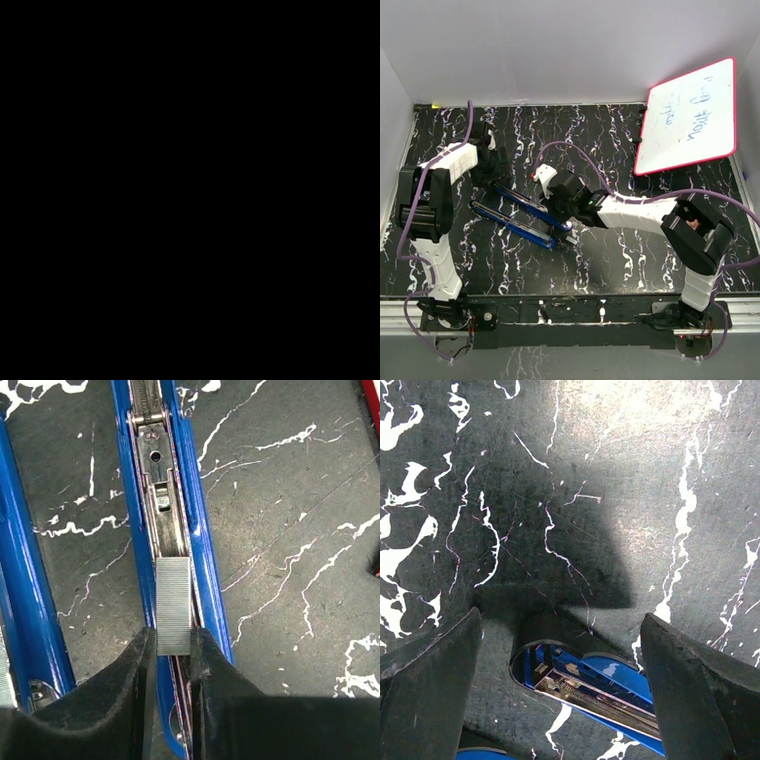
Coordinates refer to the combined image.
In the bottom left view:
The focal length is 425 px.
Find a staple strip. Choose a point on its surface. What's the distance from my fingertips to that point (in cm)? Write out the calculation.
Where the fingertips would meet: pixel (173, 636), depth ~ 14.9 cm
Staple strip: pixel (174, 604), depth ~ 14.8 cm
Forward = object depth - fingertip depth = 14.8 - 14.9 = -0.1 cm
Right of the fingertips ~ 0.0 cm
Down from the fingertips ~ -1.1 cm
Total distance = sqrt(forward**2 + right**2 + down**2) = sqrt((-0.1)**2 + 0.0**2 + (-1.1)**2) = 1.1 cm
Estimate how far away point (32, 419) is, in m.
0.185
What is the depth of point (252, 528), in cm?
18.8
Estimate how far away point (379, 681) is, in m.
0.193
